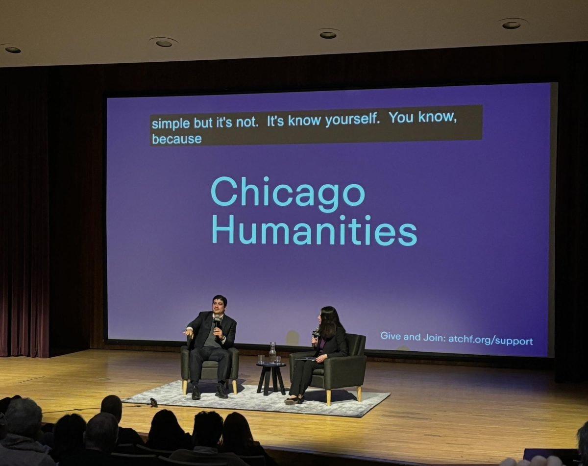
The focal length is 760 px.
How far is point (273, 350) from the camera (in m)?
7.61
